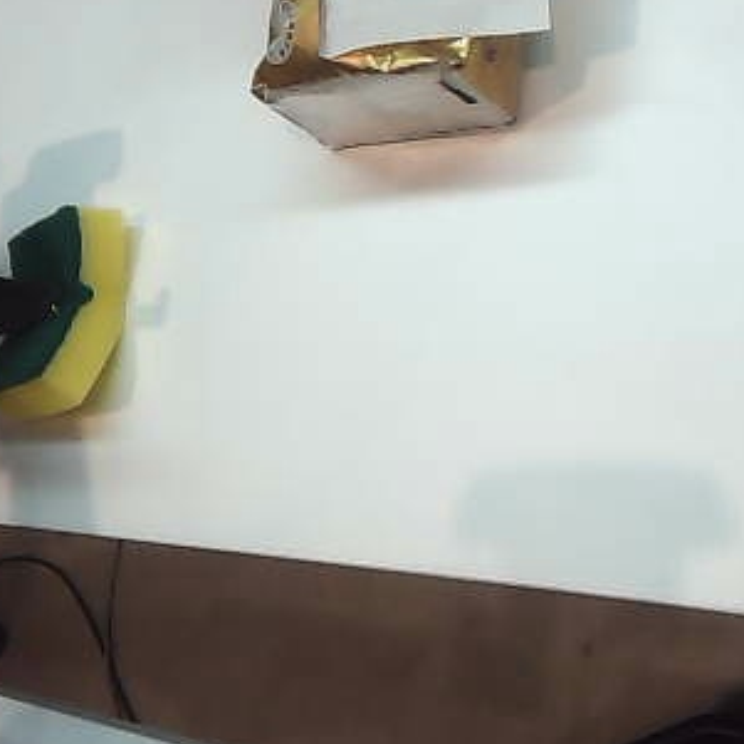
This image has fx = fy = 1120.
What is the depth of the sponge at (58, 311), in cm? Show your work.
Actual size ≈ 11.0 cm
Edge pixels: (32, 419), (85, 208)
Size in the image = √((85 − 32)² + (419 − 208)²) = 218 px
Depth = focal length × actual size ÷ size in the image = 1120 × 11.0 ÷ 218 = 56.5 cm
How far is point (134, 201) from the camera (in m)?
0.575
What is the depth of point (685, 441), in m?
0.374
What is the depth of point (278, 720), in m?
1.437
